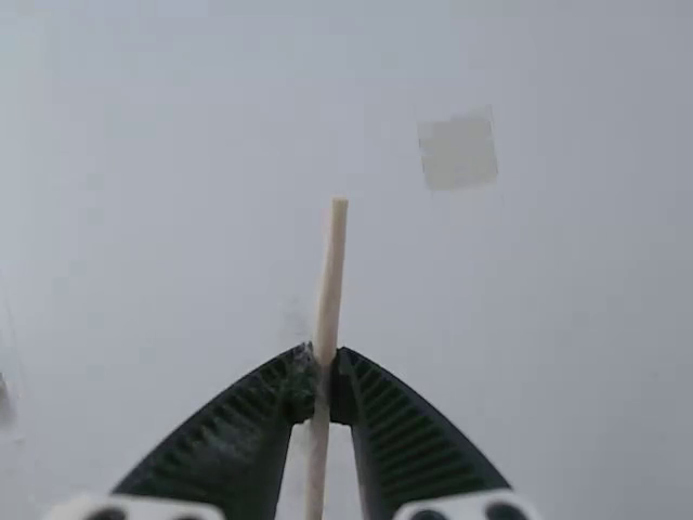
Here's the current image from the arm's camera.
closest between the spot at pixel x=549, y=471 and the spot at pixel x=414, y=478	The spot at pixel x=414, y=478
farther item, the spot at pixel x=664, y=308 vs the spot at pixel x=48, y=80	The spot at pixel x=48, y=80
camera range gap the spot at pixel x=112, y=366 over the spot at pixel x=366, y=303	6.8 cm
